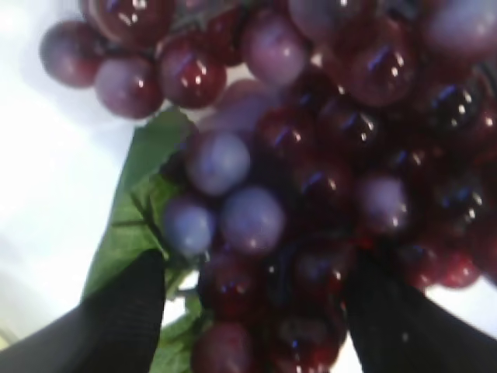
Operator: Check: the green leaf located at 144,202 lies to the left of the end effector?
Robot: yes
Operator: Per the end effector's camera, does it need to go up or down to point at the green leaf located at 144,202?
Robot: up
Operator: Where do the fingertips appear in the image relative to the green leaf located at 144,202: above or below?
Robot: below
